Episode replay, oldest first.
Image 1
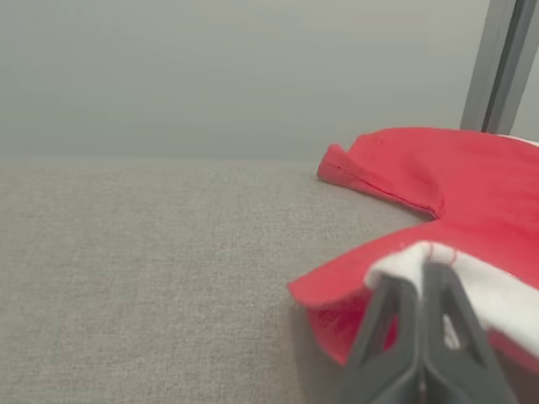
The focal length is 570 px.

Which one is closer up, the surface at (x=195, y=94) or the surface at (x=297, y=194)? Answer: surface at (x=297, y=194)
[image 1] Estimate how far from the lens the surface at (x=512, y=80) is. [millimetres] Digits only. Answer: 606
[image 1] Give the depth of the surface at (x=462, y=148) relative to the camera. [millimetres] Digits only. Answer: 345
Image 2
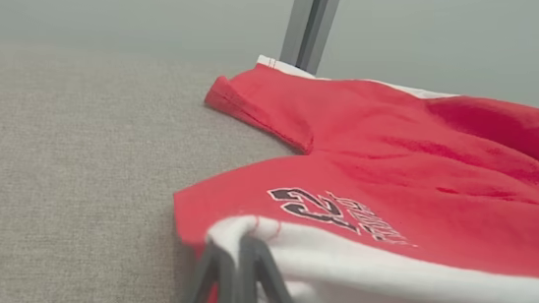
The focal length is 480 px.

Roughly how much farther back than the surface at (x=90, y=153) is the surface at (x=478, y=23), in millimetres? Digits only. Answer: 557
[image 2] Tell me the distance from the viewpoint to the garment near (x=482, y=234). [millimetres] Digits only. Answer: 228
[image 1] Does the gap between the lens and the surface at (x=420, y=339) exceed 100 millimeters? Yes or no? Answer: No.
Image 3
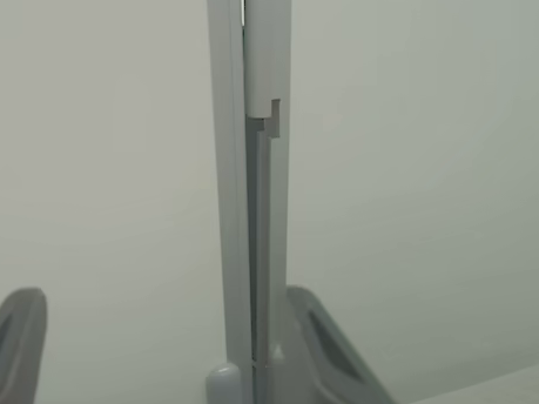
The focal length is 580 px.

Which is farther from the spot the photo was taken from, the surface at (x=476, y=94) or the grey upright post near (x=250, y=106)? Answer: surface at (x=476, y=94)
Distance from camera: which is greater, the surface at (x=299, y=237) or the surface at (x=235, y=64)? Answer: surface at (x=299, y=237)
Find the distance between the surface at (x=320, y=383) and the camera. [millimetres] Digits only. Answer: 82
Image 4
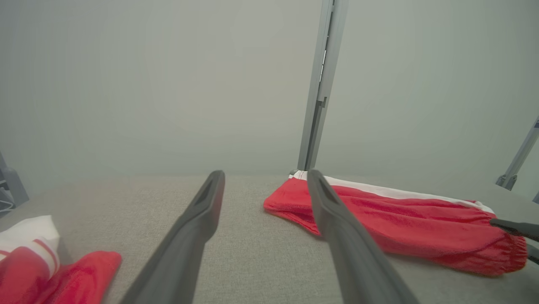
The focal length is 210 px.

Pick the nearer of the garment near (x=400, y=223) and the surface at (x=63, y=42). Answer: garment near (x=400, y=223)
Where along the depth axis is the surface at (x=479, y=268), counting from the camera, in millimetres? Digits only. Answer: 226
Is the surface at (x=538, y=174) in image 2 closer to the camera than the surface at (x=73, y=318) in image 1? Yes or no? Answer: No.
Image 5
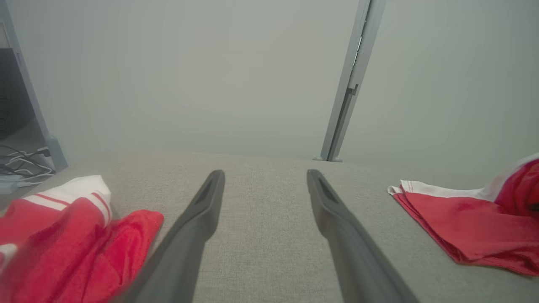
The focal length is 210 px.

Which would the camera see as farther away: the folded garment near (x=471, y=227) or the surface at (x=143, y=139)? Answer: surface at (x=143, y=139)
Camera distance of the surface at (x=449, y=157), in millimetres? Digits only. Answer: 765
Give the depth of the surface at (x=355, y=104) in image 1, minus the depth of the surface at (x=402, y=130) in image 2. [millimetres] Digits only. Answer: 276
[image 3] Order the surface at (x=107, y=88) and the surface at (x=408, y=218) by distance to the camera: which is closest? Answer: surface at (x=107, y=88)
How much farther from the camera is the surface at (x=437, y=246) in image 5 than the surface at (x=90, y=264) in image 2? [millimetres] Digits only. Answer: 59
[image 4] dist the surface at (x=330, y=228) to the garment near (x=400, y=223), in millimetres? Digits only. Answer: 234
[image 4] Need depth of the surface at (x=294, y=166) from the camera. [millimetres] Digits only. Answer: 739
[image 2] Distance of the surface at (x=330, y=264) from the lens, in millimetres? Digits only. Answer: 109
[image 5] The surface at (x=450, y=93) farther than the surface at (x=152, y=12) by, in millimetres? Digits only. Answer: 140
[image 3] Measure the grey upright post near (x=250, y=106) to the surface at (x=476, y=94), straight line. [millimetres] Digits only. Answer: 235
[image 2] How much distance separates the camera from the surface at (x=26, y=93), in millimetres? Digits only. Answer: 304
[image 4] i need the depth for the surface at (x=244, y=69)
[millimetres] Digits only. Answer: 586
